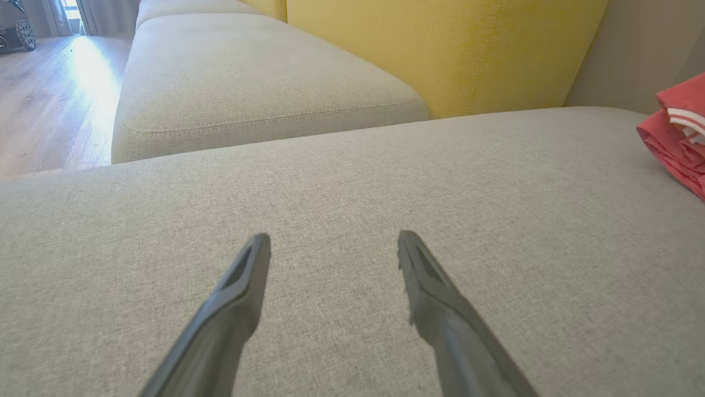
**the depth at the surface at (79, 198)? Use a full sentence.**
The camera depth at the surface at (79, 198) is 24.0 cm.

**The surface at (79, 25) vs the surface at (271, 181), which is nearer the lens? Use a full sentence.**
Weighing the surface at (79, 25) against the surface at (271, 181) for camera distance, the nearer is the surface at (271, 181).

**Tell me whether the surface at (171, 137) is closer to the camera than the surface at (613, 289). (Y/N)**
N

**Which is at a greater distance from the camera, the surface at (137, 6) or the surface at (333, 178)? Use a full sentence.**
Measured from the camera, the farther of the surface at (137, 6) and the surface at (333, 178) is the surface at (137, 6).

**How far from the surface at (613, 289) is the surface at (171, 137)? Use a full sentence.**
The direct distance between the surface at (171, 137) and the surface at (613, 289) works out to 50.5 cm.

